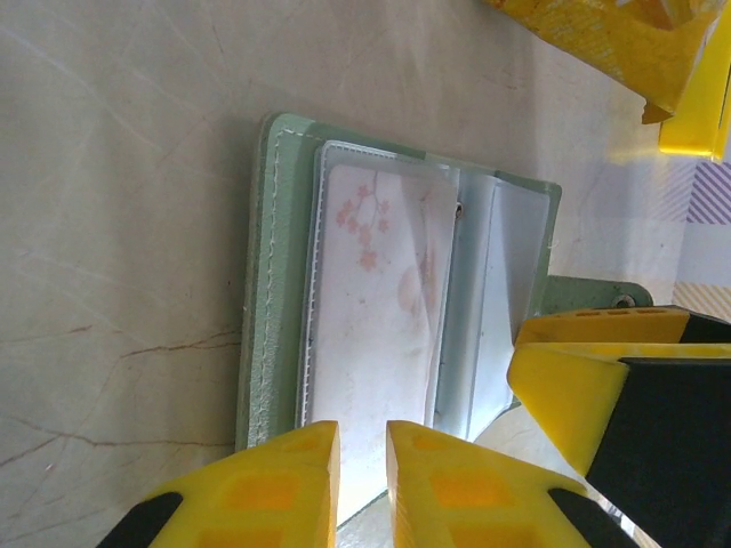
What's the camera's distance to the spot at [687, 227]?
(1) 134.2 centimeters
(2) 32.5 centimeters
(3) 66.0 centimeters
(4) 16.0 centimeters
3
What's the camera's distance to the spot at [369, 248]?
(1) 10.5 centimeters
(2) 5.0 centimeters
1
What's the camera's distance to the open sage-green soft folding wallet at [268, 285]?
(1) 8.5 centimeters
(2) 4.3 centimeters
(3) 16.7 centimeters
1
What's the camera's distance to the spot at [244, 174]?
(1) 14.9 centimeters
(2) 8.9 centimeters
2
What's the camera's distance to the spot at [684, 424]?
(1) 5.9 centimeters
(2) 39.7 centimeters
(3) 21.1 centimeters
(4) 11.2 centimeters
4
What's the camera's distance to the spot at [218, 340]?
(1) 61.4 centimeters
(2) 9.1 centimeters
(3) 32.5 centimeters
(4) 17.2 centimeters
2
